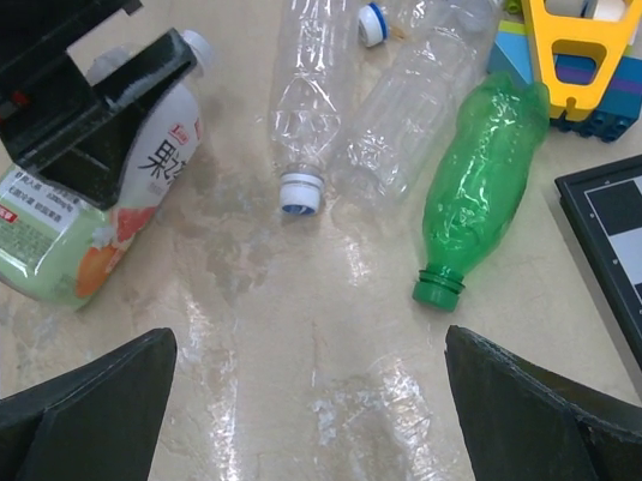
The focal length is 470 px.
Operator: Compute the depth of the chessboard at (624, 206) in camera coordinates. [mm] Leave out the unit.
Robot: 320
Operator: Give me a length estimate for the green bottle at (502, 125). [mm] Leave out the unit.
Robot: 154
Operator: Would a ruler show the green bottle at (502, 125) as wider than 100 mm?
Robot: No.
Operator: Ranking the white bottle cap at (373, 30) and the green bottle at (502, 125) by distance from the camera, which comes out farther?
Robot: white bottle cap
